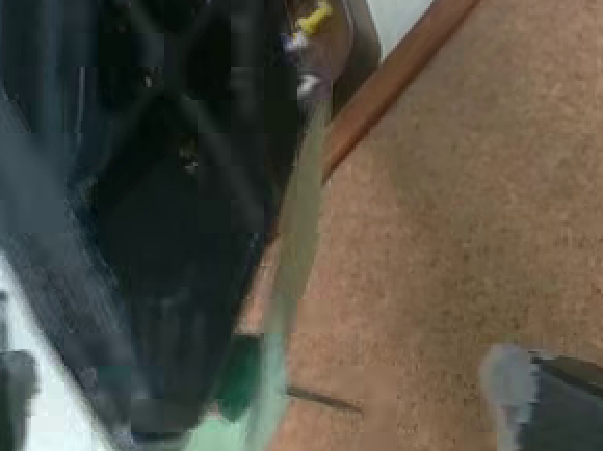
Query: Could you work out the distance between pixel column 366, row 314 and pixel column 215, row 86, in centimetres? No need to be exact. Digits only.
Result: 17
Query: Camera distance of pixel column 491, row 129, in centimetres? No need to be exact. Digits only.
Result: 23
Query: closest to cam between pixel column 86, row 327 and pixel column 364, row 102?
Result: pixel column 86, row 327
